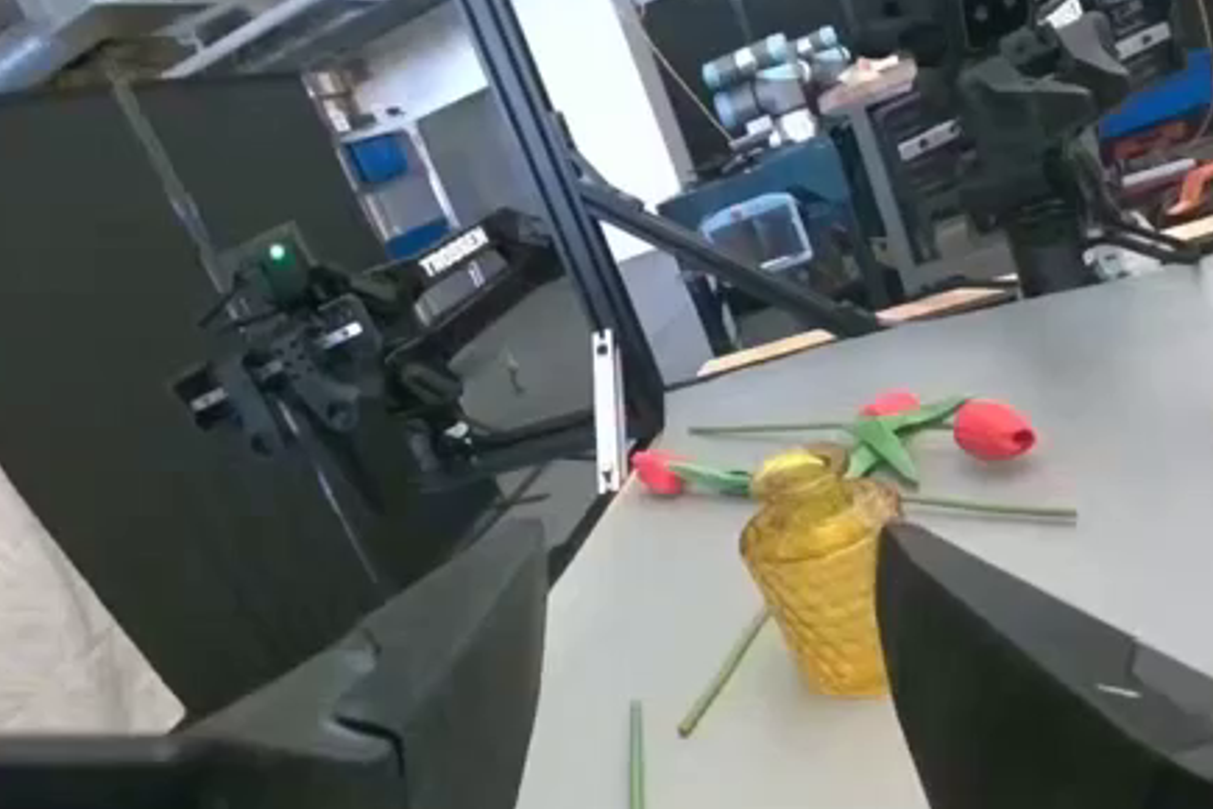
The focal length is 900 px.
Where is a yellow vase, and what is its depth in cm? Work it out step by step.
Position in the image: (818, 520)
Opposite edges: (808, 682), (826, 451)
Size in the image = √((826 − 808)² + (682 − 451)²) = 232 px
Physical size ≈ 10.3 cm
Depth = focal length × physical size / size in the image = 900 × 10.3 / 232 = 40.0 cm
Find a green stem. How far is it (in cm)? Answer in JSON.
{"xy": [745, 643], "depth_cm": 45.5}
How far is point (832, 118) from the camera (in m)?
2.587
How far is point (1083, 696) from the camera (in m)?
0.065
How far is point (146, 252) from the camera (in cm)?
226.7
